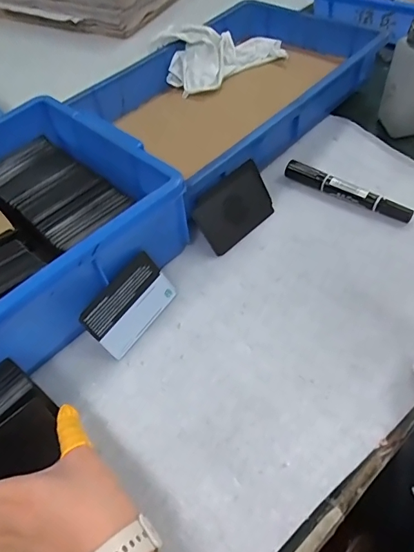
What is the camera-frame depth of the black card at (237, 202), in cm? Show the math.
Edge pixels: (201, 232), (264, 184)
True size across the line of sight ≈ 8.5 cm
Size in pixels = √((264 - 201)² + (232 - 184)²) = 79 px
Focal length ≈ 430 px
Depth = focal length · true size / size in pixels = 430 · 8.5 / 79 = 46.3 cm
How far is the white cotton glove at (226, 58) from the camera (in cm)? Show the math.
Edge pixels: (166, 81), (281, 42)
True size across the line of sight ≈ 17.1 cm
Size in pixels = √((281 - 166)² + (81 - 42)²) = 121 px
Depth = focal length · true size / size in pixels = 430 · 17.1 / 121 = 60.8 cm
